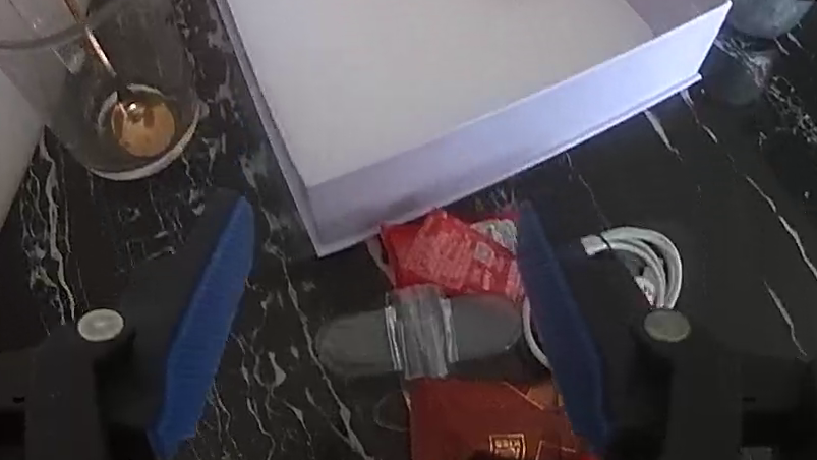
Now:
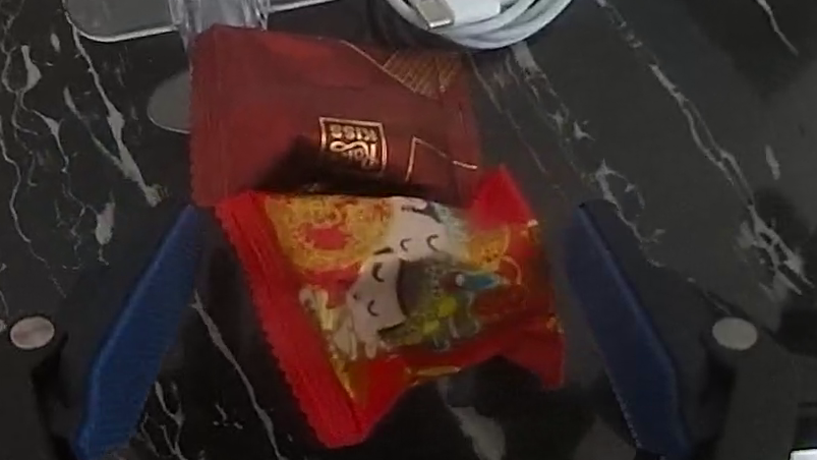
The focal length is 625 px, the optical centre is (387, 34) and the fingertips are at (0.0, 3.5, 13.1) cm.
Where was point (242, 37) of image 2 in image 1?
[443, 384]
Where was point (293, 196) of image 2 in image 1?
out of view
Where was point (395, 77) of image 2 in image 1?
[532, 402]
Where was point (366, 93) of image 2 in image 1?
[515, 413]
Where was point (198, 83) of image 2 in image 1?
[418, 415]
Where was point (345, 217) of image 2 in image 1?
out of view
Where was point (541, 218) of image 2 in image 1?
out of view
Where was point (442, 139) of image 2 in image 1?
[556, 436]
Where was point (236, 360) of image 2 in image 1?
out of view
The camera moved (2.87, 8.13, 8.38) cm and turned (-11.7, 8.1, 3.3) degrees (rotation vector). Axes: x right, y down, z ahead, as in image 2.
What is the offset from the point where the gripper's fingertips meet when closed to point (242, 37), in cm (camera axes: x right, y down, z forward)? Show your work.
Same point in image 1: (443, 384)
Lens distortion: too large to triangulate
Depth ≈ 13.6 cm
Right of the camera = (x - centre x) * depth / focal length = (242 - 387) * 13.6 / 625 = -3.2 cm
Down from the camera = (y - centre y) * depth / focal length = (37 - 34) * 13.6 / 625 = 0.1 cm
Offset = (right, down, depth) - fingertips = (-3.2, 0.1, 13.6) - (0.0, 3.5, 13.1) = (-3.2, -3.4, 0.5) cm
Between the fingers? no
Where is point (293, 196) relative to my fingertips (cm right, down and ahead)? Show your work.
Same point in image 1: out of view, so can't triangulate
Depth ≈ 11.6 cm
Right of the camera = (x - centre x) * depth / focal length = (293 - 387) * 11.6 / 625 = -1.7 cm
Down from the camera = (y - centre y) * depth / focal length = (196 - 34) * 11.6 / 625 = 3.0 cm
Offset = (right, down, depth) - fingertips = (-1.7, 3.0, 11.6) - (0.0, 3.5, 13.1) = (-1.7, -0.5, -1.5) cm
Between the fingers? yes
